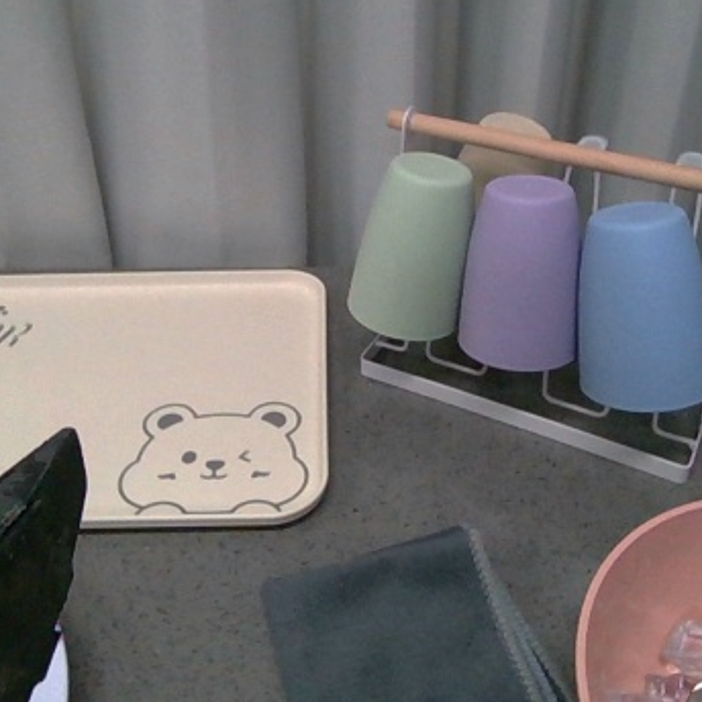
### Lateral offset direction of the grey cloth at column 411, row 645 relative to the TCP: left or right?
Right.

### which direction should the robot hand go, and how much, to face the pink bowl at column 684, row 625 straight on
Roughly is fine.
15 cm to the right; 26 cm down.

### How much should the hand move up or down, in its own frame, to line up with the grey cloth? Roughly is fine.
29 cm down.

